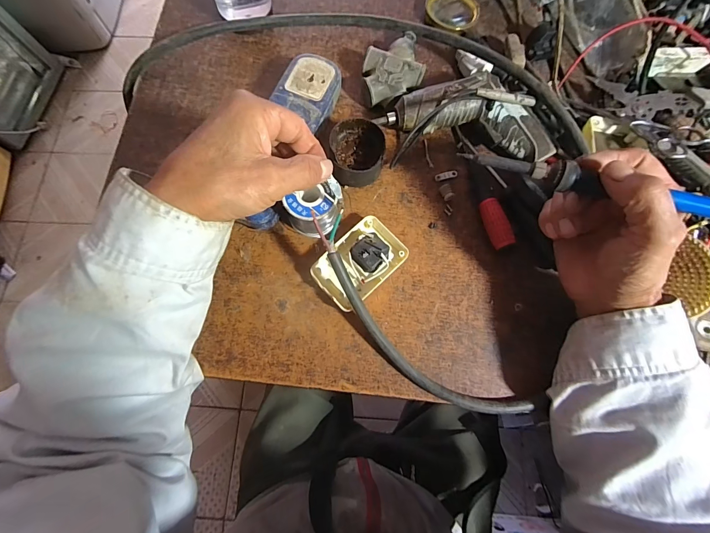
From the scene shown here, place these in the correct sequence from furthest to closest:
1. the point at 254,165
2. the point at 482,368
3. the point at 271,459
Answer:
the point at 271,459
the point at 482,368
the point at 254,165

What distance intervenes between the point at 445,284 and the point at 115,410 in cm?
30.0

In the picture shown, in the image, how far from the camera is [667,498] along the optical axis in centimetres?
24.5

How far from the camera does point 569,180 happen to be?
0.777 ft

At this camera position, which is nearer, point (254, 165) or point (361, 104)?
point (254, 165)

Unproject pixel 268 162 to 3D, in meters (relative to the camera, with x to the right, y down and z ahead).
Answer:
(-0.058, -0.070, 0.216)

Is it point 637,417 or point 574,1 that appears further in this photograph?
point 574,1

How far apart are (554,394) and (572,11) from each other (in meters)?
0.468

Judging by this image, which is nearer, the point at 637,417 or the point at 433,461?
the point at 637,417

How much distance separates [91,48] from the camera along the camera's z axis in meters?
1.327

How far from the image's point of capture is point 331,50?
0.400m

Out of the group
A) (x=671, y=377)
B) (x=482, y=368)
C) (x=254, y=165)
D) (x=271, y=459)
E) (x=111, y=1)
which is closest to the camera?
(x=254, y=165)

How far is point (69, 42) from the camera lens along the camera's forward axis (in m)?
1.265

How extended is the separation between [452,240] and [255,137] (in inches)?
8.77

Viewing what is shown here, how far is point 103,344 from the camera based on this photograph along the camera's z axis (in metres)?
0.215

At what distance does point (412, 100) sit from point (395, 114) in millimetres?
22

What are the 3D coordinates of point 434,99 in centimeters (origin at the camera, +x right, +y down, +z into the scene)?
(8.3, -17.3, 33.6)

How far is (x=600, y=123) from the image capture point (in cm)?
35.8

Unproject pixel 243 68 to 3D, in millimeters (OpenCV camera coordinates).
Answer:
(-134, -238, 389)

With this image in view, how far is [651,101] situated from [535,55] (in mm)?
134

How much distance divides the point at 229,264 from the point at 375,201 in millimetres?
168

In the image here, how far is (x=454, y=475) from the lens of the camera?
1.710ft

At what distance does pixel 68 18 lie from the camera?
3.955ft
